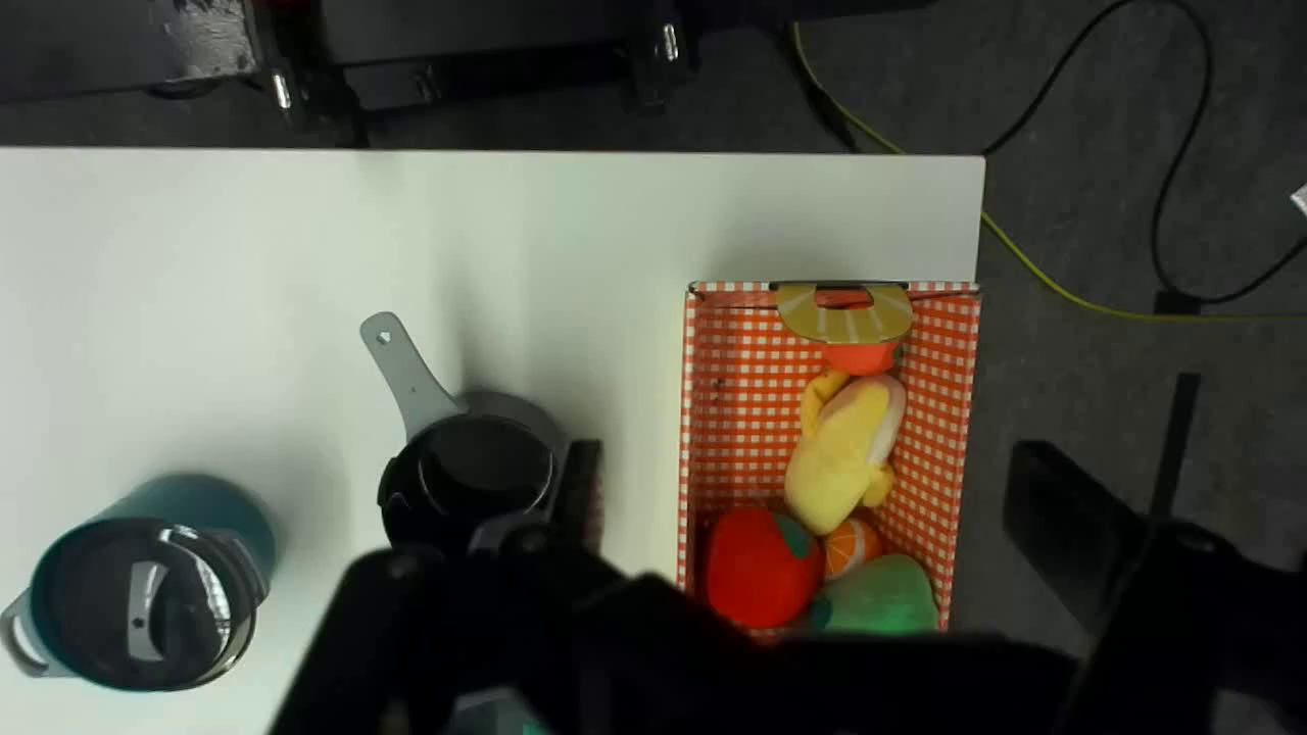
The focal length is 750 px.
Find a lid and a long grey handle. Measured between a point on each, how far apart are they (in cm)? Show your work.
Lid: at (143, 593), depth ≈ 42.2 cm
Long grey handle: at (424, 401), depth ≈ 44.2 cm
Difference across the image ≈ 18.6 cm
Depth difference = 44.2 − 42.2 = 2.0 cm
Distance = √(difference across the image² + depth difference²) = √(18.6² + 2.0²) = 18.7 cm
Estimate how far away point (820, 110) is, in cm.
124.9
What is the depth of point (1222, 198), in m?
1.385
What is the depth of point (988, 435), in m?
1.427
